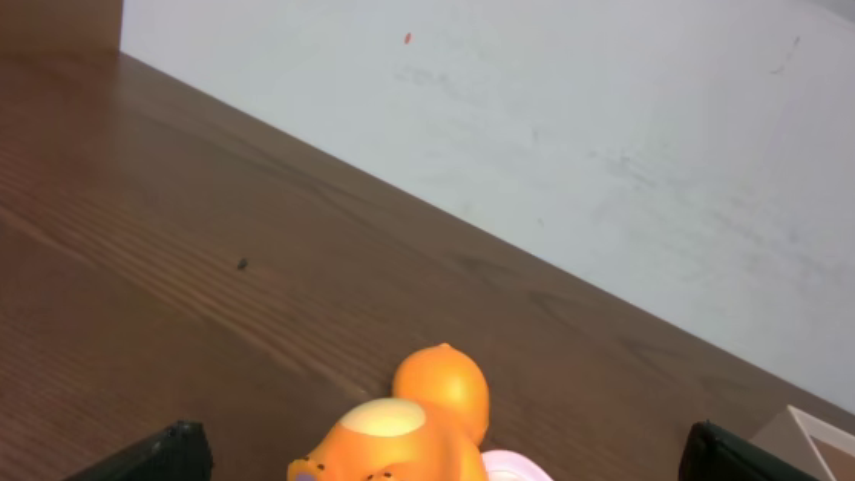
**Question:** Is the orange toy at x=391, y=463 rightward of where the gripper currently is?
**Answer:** Nope

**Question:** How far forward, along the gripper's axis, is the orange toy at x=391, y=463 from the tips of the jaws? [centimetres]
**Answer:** That'd be 8.4 cm.

